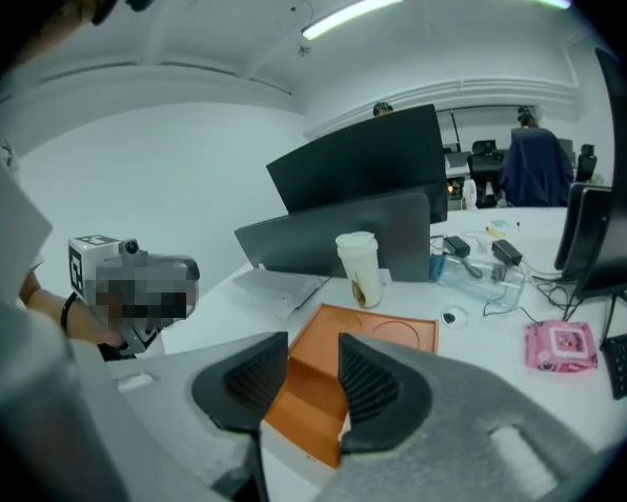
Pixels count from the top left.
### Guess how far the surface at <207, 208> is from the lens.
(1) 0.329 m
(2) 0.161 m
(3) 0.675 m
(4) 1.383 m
4

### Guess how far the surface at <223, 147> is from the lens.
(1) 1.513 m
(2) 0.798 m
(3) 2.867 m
1

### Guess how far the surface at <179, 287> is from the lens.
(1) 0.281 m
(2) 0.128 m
2

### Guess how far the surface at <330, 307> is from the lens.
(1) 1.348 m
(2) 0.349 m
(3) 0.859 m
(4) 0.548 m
2

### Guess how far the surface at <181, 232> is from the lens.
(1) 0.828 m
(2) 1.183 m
2

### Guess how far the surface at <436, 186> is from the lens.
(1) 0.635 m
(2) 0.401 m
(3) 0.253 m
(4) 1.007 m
2

